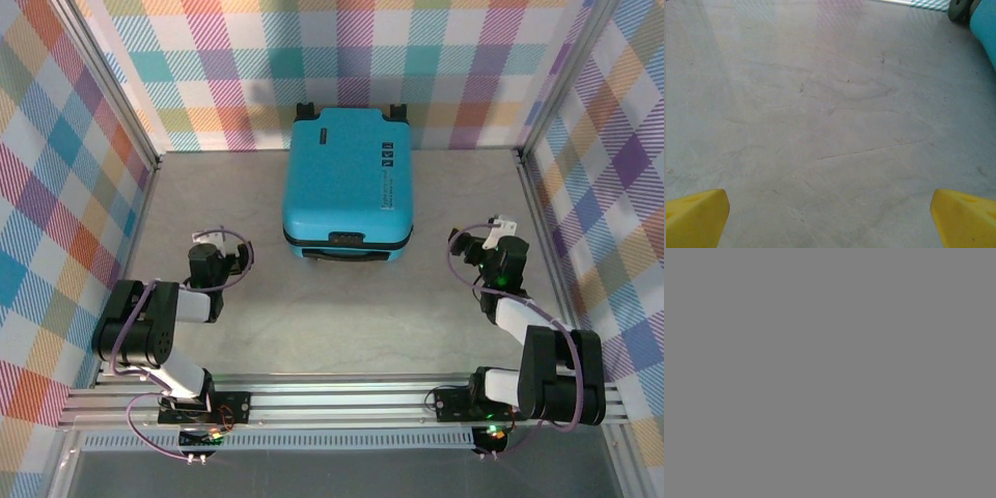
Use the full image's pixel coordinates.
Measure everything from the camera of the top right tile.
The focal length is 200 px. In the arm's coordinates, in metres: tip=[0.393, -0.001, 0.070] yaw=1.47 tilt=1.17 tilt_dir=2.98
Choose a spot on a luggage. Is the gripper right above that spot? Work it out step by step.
Luggage: at (986, 28)
Spot straight below the gripper: (819, 229)
Offset right in the image ≈ 0.201 m
Offset up in the image ≈ 0.219 m
Image right, in the arm's axes = (cos(yaw), sin(yaw)) = (cos(1.47), sin(1.47)) = (0.101, 0.995)
Image up, in the arm's axes = (-sin(yaw), cos(yaw)) = (-0.995, 0.101)
Move = offset right * image right + offset up * image up = 0.201 * (0.101, 0.995) + 0.219 * (-0.995, 0.101) = (-0.198, 0.222) m
Goal = tip + move = (0.393, -0.001) + (-0.198, 0.222) = (0.195, 0.221) m
Length of the move = sqrt((-0.198)^2 + 0.222^2) = 0.297 m
Lined up (within 0.02 m)? 0.297 >= 0.02, so no
